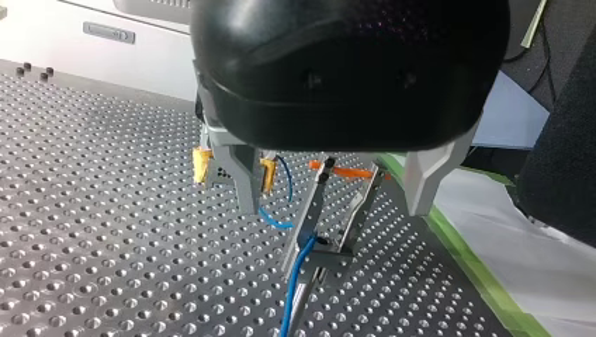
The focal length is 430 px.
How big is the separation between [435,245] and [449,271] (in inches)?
2.06

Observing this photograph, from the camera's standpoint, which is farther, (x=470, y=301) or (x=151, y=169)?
(x=151, y=169)

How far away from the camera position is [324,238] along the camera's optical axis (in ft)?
0.661

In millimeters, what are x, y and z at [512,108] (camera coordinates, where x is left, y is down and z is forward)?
(-500, -174, 1024)

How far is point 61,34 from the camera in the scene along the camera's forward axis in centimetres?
95.5

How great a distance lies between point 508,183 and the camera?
883 mm

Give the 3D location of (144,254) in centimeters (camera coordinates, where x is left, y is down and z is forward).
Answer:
(12.7, 5.9, 34.3)

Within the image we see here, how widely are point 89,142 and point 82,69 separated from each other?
612 millimetres

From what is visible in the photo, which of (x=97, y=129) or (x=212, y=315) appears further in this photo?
(x=97, y=129)

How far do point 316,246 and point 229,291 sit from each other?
0.163 metres

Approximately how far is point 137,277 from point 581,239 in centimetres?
73.1

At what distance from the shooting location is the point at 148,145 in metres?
0.519

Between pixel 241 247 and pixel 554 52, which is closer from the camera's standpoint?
pixel 241 247

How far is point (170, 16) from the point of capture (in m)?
0.225

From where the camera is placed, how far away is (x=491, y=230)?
617 millimetres

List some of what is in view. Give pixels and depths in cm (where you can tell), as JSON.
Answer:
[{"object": "blue cable", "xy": [290, 295]}, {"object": "clip", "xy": [319, 246], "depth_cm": 19.6}]

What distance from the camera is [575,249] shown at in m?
0.671

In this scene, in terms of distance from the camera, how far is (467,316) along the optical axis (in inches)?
15.81
